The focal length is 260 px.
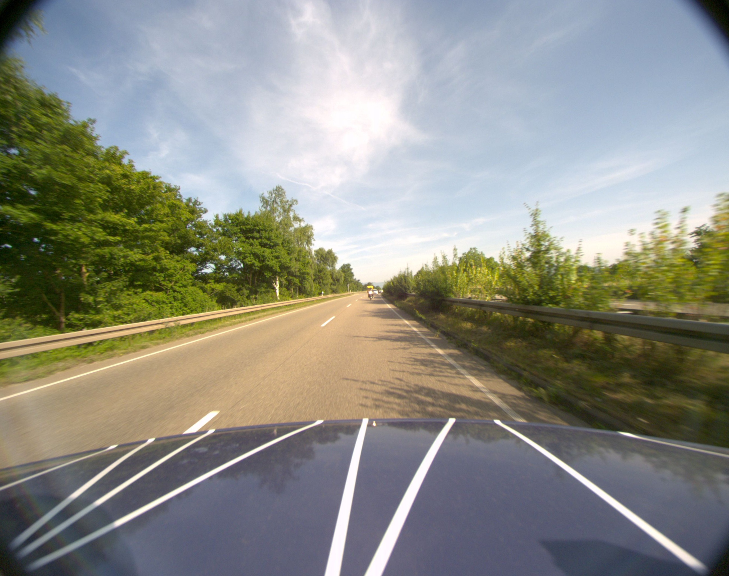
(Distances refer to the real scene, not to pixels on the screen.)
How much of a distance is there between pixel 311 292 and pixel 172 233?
1038 inches

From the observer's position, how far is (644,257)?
11.4 feet

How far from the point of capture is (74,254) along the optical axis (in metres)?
7.73

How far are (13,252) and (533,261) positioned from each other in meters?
17.2

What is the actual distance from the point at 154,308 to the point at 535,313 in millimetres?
16202

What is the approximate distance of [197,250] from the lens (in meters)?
18.4

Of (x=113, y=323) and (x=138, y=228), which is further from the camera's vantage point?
(x=138, y=228)

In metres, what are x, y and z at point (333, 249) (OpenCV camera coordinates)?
(-7.91, -10.10, 62.54)

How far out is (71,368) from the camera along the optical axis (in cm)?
580

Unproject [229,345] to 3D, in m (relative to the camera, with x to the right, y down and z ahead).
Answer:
(-4.30, 1.73, 8.07)

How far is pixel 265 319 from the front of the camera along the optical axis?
15280 millimetres

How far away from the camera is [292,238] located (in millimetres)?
24961

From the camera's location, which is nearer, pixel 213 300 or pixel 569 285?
pixel 569 285

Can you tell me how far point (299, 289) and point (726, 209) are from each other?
41.3 metres

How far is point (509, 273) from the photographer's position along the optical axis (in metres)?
6.22

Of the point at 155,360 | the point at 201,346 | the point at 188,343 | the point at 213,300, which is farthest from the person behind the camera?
the point at 213,300

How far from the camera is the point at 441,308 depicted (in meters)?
12.4

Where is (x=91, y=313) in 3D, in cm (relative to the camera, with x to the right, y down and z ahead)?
(-1010, 83, 944)

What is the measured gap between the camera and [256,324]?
13.0 metres

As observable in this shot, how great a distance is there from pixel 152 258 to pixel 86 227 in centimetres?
242

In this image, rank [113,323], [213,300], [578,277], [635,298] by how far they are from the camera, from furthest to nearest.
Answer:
1. [213,300]
2. [113,323]
3. [578,277]
4. [635,298]

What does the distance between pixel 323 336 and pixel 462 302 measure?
522 centimetres

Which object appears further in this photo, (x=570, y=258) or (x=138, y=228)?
(x=138, y=228)
